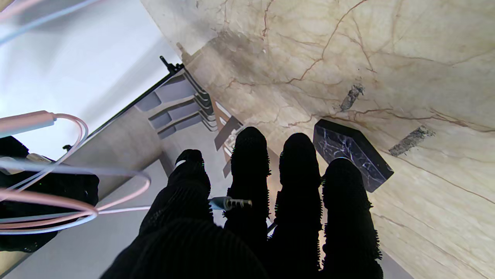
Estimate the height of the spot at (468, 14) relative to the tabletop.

0.0 centimeters

